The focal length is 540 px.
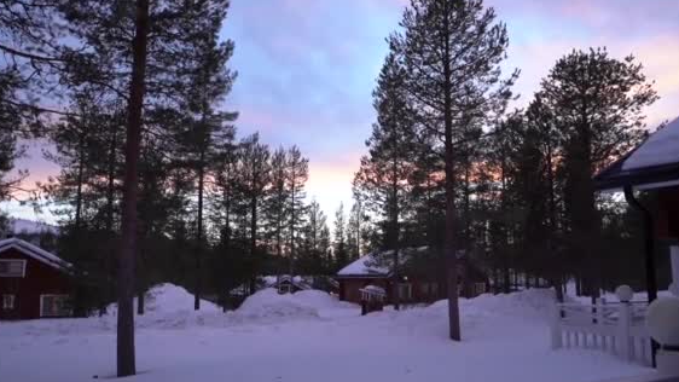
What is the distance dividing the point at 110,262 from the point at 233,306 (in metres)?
17.7

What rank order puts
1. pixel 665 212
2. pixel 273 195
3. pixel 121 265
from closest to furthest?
1. pixel 665 212
2. pixel 121 265
3. pixel 273 195

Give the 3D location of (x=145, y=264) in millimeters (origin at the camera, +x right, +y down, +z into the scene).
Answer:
(-7861, 2964, 21685)

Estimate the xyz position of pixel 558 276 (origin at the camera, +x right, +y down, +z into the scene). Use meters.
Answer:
(9.83, 3.82, 24.33)

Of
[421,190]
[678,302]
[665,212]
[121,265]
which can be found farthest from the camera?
[421,190]

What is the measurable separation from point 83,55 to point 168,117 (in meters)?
3.24

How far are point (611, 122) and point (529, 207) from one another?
236 inches

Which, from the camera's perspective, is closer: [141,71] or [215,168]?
[141,71]

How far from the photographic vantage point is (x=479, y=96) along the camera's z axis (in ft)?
63.9

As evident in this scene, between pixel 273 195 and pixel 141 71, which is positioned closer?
pixel 141 71

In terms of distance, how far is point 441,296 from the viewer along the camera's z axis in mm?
39558

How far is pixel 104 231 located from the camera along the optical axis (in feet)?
72.8

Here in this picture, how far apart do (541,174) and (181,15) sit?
18.3 metres

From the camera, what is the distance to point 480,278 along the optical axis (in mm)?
49437

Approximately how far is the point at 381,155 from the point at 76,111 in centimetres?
1937

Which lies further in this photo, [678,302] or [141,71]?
[141,71]

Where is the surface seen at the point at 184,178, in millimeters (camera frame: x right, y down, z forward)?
(-4383, -357, 15137)

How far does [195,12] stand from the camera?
13.6 metres

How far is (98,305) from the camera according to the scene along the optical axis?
26.8 metres

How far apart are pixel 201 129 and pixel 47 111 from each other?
4.39m

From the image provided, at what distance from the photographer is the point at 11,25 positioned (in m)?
8.60

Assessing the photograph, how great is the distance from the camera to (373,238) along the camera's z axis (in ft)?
110

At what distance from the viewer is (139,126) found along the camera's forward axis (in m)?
13.4
